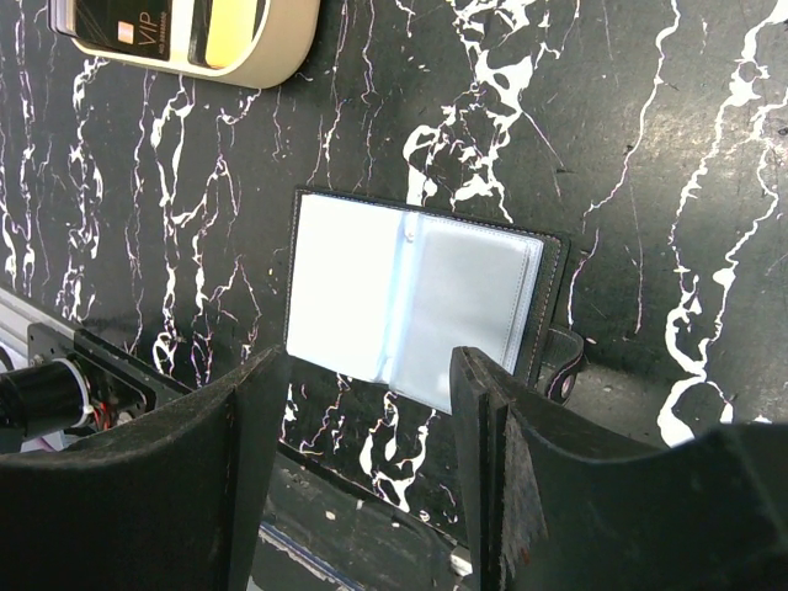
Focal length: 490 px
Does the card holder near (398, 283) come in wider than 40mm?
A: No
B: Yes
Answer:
B: Yes
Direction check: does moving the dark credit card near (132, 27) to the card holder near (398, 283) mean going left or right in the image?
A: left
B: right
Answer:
B: right
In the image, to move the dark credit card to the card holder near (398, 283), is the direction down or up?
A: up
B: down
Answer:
B: down
